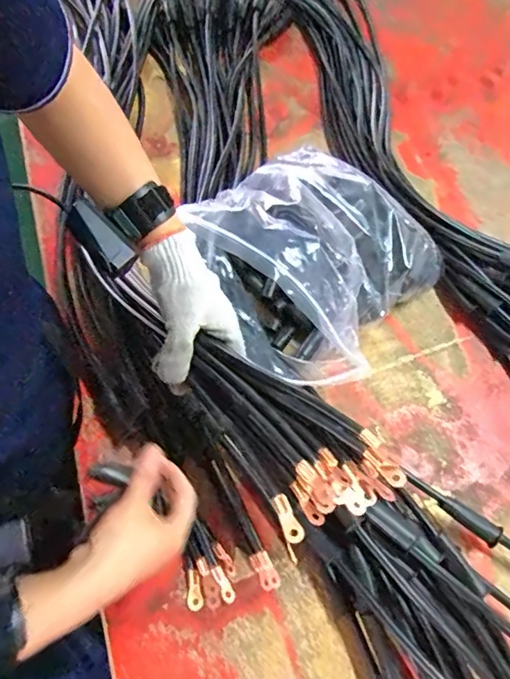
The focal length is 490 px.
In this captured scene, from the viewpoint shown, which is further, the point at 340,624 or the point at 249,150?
the point at 249,150

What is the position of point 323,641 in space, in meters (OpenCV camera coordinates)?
(0.067, 0.294, 0.478)

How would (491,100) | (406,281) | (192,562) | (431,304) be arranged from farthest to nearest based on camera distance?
(491,100)
(431,304)
(406,281)
(192,562)

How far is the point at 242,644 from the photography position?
1.559ft

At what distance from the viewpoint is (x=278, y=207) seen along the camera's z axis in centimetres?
50.0

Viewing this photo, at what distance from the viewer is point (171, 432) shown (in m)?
0.549

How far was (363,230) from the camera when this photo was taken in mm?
571

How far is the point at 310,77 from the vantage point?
2.853 feet

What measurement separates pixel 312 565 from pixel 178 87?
2.481 feet

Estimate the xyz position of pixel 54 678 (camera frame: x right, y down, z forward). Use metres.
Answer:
(-0.352, 0.596, 0.862)

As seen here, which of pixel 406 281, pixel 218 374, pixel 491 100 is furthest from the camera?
pixel 491 100

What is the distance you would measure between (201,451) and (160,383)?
0.318ft

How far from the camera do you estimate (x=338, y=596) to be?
1.618ft

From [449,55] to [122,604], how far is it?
1033 millimetres

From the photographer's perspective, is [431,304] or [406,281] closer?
[406,281]

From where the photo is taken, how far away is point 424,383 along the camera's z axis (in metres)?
0.604

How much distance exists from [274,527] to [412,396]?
22.7 centimetres

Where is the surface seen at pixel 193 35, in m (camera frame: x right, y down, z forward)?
(-0.109, -0.537, 0.867)

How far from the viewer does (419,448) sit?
568 millimetres

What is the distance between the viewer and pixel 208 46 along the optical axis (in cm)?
85.9

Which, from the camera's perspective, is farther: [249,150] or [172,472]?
[249,150]

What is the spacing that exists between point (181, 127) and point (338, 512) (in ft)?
2.065

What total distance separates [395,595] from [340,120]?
69.0cm
